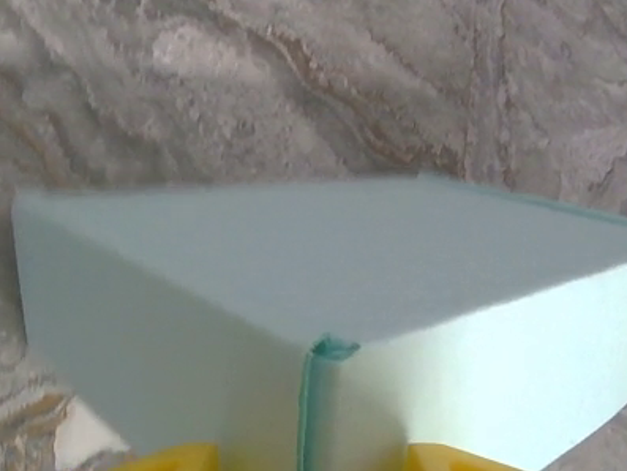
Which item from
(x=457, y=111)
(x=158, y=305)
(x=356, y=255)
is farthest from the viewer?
(x=457, y=111)

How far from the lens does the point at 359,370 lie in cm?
8.0

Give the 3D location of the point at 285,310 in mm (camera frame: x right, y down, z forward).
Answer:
(-4, 11, 90)

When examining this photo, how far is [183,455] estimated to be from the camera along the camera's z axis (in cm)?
8.3

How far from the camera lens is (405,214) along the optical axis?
171mm

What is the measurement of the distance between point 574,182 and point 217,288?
338mm

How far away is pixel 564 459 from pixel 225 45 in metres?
0.262

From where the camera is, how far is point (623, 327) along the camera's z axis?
14.9 centimetres

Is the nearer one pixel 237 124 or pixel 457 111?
pixel 237 124

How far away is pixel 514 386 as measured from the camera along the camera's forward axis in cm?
11.4

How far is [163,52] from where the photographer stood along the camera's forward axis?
199 millimetres

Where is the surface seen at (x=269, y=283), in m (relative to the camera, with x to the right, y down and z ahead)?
(-0.007, 0.008, 0.101)

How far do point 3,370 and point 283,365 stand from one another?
0.335ft

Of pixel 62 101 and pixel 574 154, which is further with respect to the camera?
pixel 574 154

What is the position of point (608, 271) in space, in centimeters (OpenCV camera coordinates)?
(6.5, 0.8, 13.6)

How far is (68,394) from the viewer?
0.160m

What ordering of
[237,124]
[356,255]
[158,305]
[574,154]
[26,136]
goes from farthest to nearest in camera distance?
[574,154] > [237,124] > [26,136] > [356,255] > [158,305]

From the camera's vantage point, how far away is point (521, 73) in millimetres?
362

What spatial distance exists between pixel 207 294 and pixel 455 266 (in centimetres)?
5.4

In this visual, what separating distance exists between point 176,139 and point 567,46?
0.317 meters

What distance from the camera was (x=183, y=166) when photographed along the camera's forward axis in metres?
0.196

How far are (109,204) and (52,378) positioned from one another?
0.049 metres

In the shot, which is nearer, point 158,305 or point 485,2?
point 158,305
